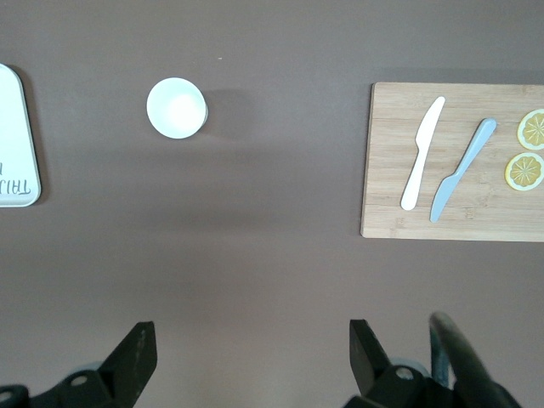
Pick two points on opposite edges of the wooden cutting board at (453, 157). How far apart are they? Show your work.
Actual size: about 23.8 cm
Endpoints: (452, 239), (455, 84)
Apparent size = sqrt((455 - 452)^2 + (239 - 84)^2) = 155 px
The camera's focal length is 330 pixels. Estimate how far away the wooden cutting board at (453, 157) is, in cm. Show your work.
Distance from the camera = focal length * actual size / apparent size = 330 * 23.8 / 155 = 50.7 cm
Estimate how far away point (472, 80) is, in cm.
48.6
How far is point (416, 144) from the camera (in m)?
0.495
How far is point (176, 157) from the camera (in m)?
0.522
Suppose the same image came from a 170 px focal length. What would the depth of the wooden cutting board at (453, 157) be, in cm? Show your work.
Distance from the camera = focal length * actual size / apparent size = 170 * 23.8 / 155 = 26.1 cm
